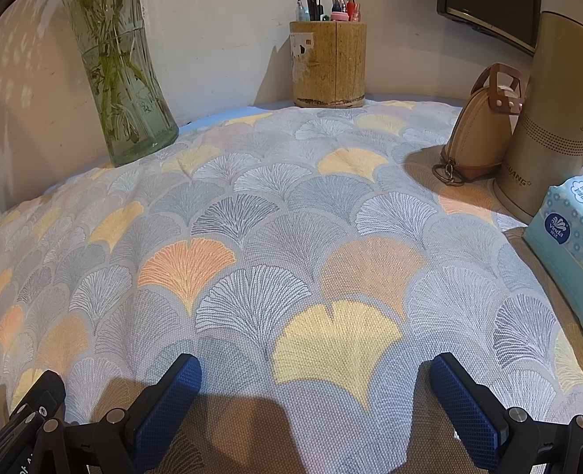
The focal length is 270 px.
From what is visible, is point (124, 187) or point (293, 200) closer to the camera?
point (293, 200)

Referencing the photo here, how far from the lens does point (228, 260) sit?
0.149 m

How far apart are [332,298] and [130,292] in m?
0.116

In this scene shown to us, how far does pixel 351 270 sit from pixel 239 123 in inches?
8.74

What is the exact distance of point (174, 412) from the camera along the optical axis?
76 millimetres

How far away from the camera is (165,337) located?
0.118m

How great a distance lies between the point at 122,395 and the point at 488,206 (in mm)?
262

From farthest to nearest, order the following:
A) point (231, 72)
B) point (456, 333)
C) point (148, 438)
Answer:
1. point (231, 72)
2. point (456, 333)
3. point (148, 438)

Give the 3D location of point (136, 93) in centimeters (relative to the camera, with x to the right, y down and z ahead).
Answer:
(-18.5, -17.8, 25.4)

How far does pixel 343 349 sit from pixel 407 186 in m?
0.130

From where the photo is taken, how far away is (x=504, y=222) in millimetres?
154

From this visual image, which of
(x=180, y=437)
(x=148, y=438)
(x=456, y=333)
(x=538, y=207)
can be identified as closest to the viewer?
(x=148, y=438)

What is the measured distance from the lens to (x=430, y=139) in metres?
0.242

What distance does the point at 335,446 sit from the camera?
0.260ft

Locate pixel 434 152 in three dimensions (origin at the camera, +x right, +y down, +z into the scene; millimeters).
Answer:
(129, -83, 221)

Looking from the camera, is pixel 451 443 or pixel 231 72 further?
pixel 231 72

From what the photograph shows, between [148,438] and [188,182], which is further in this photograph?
[188,182]

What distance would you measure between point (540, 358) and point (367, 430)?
0.329ft

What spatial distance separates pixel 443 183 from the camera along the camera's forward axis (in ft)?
0.616

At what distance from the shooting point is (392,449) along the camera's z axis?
0.075 metres

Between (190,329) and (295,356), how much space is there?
5.3 centimetres

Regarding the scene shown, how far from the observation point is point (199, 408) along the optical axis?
0.307 feet

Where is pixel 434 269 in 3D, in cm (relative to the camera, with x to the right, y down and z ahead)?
(7.6, 1.5, 13.2)
